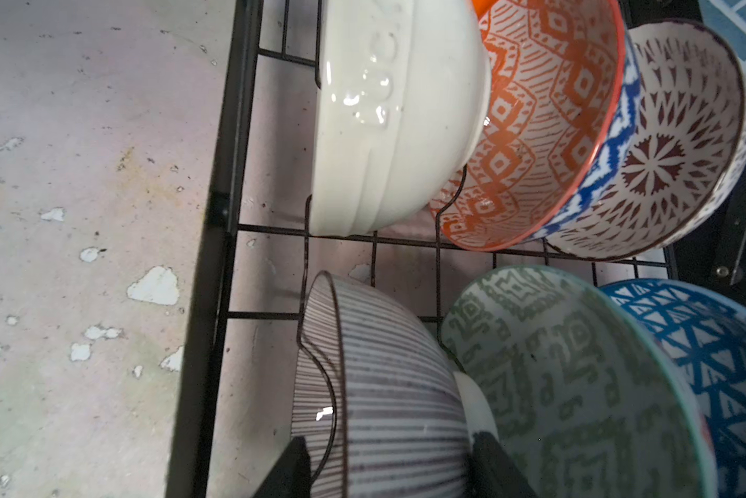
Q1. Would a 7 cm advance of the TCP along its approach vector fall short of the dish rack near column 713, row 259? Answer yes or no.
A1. Yes.

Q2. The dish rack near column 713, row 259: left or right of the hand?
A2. Right.

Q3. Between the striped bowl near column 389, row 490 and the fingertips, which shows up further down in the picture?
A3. The striped bowl near column 389, row 490.

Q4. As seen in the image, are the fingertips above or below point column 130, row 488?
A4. Above.

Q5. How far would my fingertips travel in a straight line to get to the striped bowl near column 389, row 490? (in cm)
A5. 2.9 cm.

